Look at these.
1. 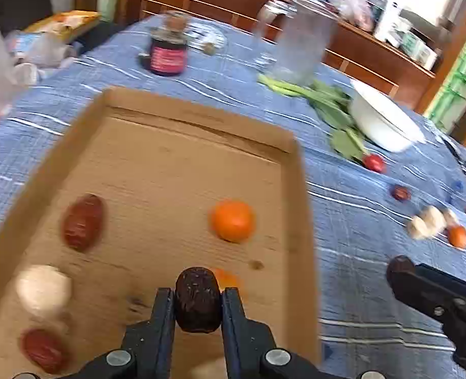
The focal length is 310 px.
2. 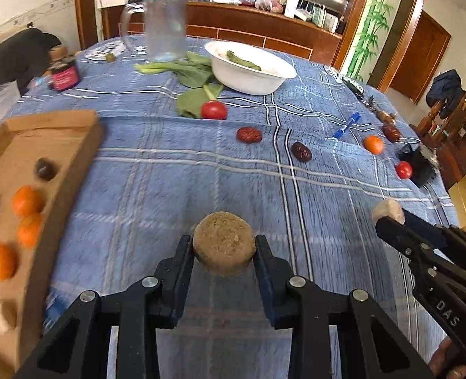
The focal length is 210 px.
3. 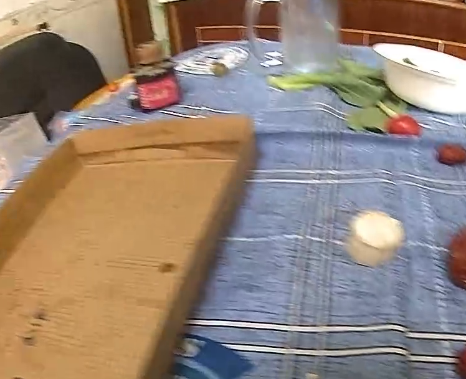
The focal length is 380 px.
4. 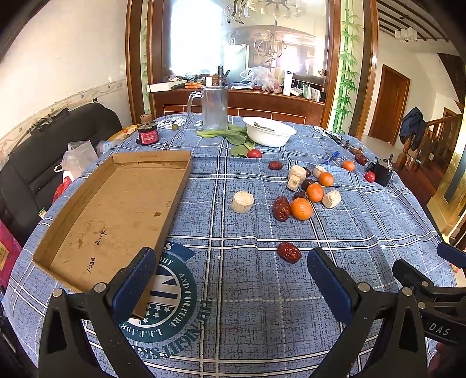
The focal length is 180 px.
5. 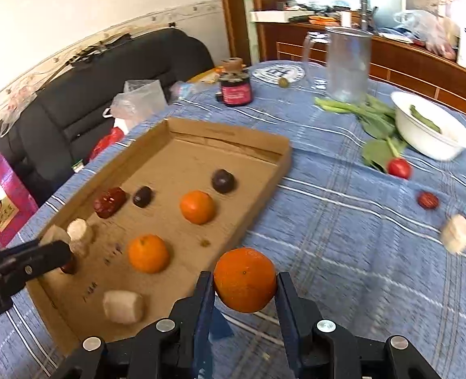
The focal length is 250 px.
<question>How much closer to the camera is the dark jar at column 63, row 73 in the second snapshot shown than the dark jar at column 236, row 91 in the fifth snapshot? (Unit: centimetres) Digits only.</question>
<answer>17.8</answer>
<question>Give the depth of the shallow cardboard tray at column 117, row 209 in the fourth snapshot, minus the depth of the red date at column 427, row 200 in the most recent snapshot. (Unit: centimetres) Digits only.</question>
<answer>4.2</answer>
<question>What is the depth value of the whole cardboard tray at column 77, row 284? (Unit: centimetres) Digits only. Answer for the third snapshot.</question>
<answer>24.6</answer>
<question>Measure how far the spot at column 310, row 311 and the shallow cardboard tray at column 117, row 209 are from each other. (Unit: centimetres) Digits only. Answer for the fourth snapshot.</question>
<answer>31.8</answer>
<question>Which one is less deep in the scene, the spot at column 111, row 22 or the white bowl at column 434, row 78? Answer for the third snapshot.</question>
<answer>white bowl at column 434, row 78</answer>
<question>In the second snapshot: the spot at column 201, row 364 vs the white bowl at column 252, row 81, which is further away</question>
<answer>white bowl at column 252, row 81</answer>
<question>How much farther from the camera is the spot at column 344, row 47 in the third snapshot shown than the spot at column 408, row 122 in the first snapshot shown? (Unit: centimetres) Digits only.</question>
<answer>14.8</answer>
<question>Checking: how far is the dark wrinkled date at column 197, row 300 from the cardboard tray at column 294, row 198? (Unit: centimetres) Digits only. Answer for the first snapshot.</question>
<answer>18.9</answer>
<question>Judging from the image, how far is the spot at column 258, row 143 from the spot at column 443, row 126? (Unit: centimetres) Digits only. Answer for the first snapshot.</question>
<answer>117.7</answer>
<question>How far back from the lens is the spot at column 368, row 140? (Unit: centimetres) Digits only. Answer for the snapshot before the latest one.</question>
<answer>297.8</answer>
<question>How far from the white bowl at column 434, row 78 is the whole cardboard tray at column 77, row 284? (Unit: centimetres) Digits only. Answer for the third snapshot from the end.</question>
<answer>37.2</answer>
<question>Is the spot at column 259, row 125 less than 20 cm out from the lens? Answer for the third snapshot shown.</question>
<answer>No</answer>
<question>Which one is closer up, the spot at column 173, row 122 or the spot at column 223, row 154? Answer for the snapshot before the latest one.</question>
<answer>spot at column 223, row 154</answer>
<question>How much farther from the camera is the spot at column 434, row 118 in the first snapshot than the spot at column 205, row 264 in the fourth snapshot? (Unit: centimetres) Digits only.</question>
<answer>87.7</answer>
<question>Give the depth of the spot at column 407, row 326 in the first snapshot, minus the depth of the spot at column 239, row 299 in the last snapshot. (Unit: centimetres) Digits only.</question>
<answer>13.9</answer>
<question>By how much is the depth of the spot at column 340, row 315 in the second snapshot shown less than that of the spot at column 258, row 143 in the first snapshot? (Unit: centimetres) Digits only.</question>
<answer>26.1</answer>
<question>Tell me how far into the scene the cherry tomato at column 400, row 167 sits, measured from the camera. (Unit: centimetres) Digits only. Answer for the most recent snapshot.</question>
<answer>24.4</answer>
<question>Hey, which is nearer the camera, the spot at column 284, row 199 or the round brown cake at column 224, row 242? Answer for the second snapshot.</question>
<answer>round brown cake at column 224, row 242</answer>
